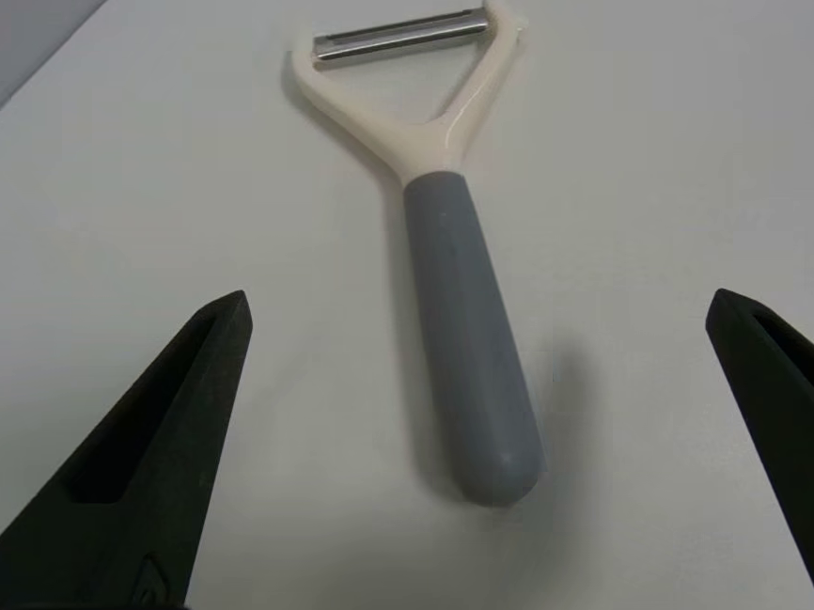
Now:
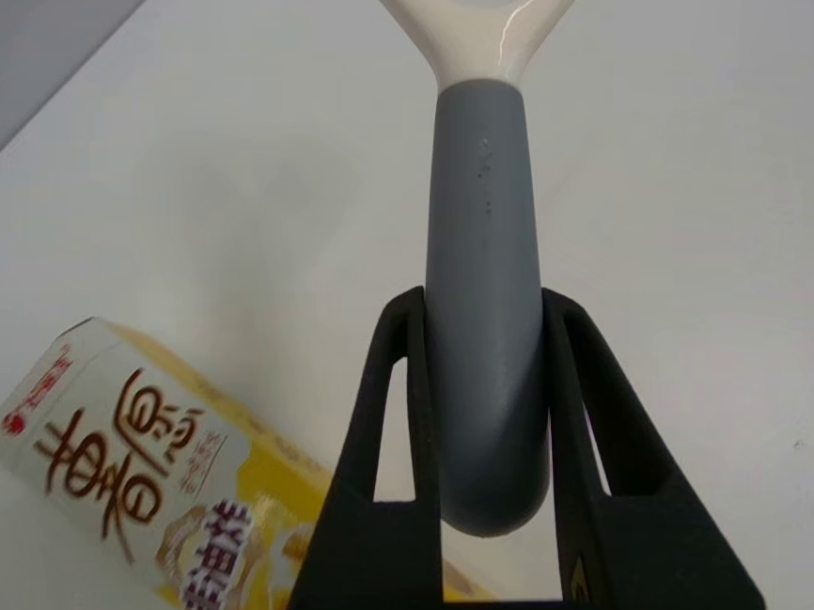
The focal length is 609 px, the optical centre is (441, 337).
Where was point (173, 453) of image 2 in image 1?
out of view
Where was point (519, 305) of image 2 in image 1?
moved
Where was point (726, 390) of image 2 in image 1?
out of view
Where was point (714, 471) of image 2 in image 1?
out of view
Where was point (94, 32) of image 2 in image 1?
out of view
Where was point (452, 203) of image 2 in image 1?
moved
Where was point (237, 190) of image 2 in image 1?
hidden
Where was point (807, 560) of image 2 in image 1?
out of view
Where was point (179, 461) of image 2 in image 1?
out of view
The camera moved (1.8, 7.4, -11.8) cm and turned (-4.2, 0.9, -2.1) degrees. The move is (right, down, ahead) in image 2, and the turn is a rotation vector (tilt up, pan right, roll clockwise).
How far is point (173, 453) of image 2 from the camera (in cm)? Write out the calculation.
In image 1: out of view, so can't triangulate
Depth ≈ 20.6 cm
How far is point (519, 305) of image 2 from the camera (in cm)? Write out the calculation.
In image 1: it moved, so can't triangulate
Depth ≈ 11.4 cm
